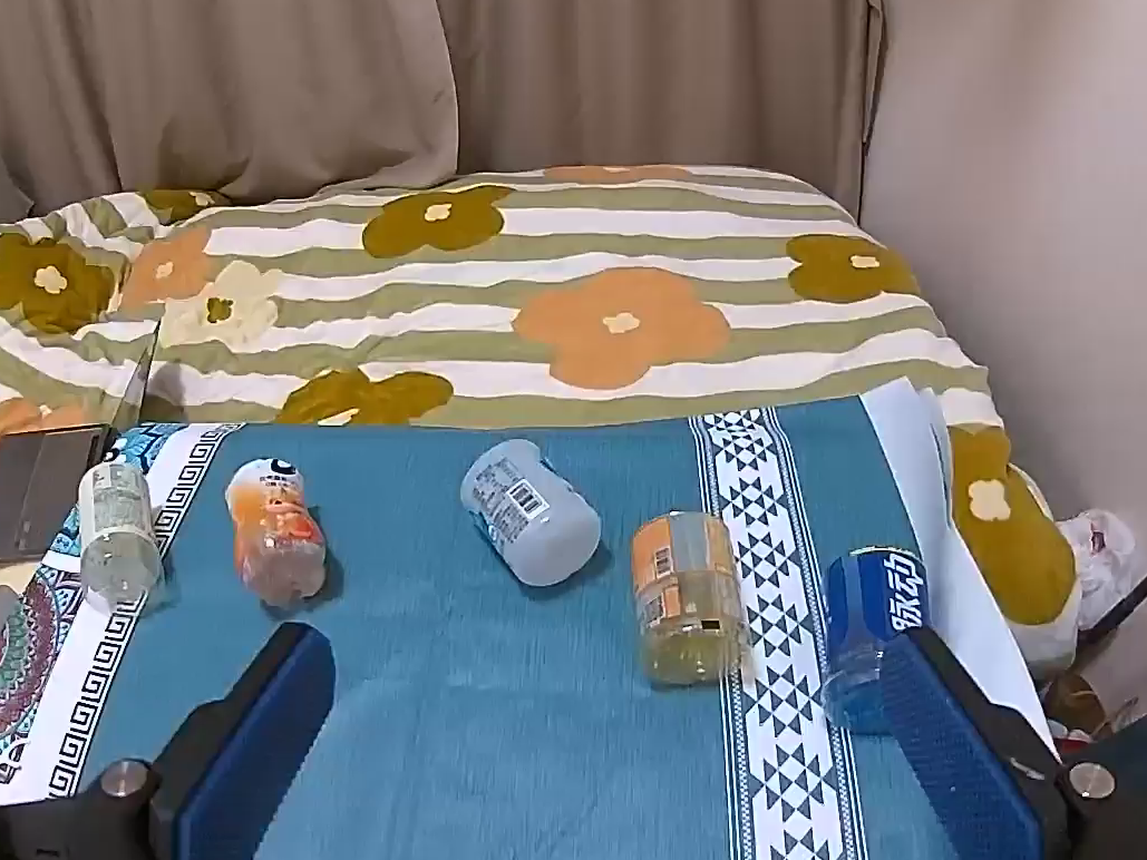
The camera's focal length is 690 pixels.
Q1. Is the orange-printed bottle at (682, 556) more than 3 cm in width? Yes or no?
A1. Yes

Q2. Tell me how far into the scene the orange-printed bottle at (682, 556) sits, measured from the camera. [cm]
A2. Around 36.2 cm

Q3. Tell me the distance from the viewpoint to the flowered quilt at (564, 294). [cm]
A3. Around 100.0 cm

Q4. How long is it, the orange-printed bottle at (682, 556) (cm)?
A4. Around 9.7 cm

